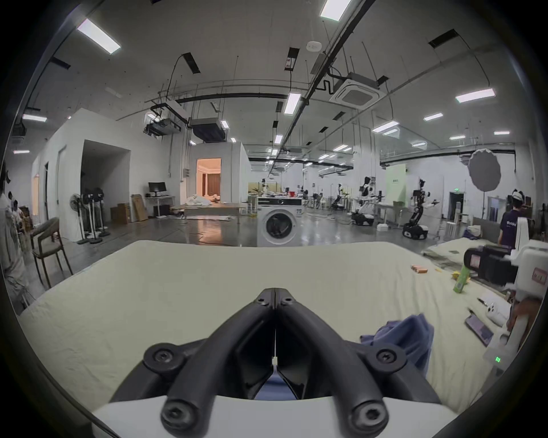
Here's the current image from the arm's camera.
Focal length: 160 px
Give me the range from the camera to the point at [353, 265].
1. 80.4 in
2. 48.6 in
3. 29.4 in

3

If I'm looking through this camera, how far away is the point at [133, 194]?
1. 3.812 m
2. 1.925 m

1

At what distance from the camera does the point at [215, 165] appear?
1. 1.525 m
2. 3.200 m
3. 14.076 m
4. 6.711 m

4

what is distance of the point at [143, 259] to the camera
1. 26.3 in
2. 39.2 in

1

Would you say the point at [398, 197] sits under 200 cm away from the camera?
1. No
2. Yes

1

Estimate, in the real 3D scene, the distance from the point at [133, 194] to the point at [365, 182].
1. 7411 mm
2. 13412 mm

1

